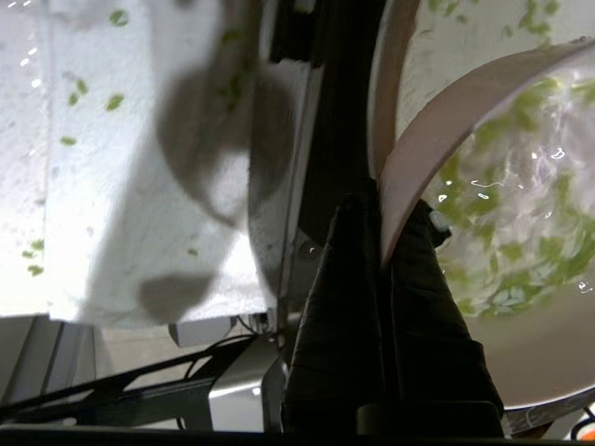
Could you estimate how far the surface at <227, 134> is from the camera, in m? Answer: It's about 0.317 m away.
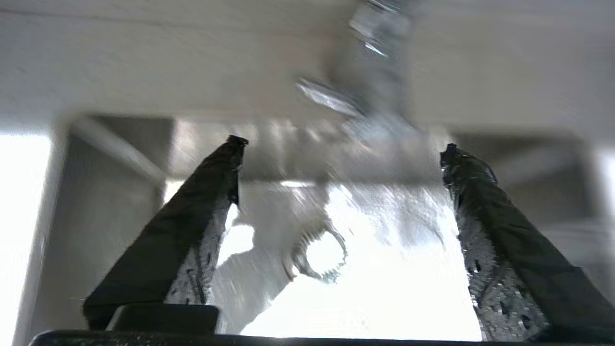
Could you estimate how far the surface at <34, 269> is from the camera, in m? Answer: It's about 0.234 m away.
